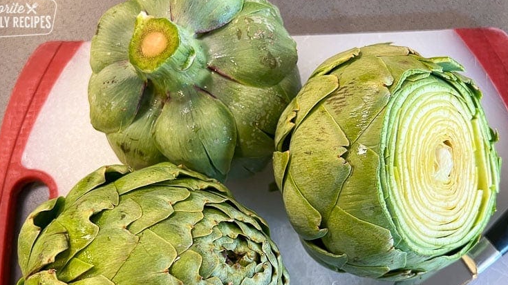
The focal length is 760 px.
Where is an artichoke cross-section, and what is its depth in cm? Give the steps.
Location: (387, 161)
Opposite edges: (370, 45), (401, 277)
Apparent size = sqrt((401 - 370)**2 + (277 - 45)**2) = 234 px
True size ~ 9.8 cm
Distance from the camera = focal length * true size / apparent size = 760 * 9.8 / 234 = 31.8 cm
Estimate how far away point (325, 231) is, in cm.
31.5
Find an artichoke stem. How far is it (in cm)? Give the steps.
Location: (164, 53)
Opposite edges: (136, 17), (191, 83)
Apparent size = sqrt((191 - 136)**2 + (83 - 17)**2) = 86 px
True size ~ 3.6 cm
Distance from the camera = focal length * true size / apparent size = 760 * 3.6 / 86 = 31.8 cm
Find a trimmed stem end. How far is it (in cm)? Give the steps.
Location: (153, 42)
Opposite edges: (139, 70), (164, 17)
Apparent size = sqrt((164 - 139)**2 + (70 - 17)**2) = 59 px
True size ~ 2.4 cm
Distance from the camera = focal length * true size / apparent size = 760 * 2.4 / 59 = 30.9 cm
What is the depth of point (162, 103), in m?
0.343
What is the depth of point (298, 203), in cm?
31.8
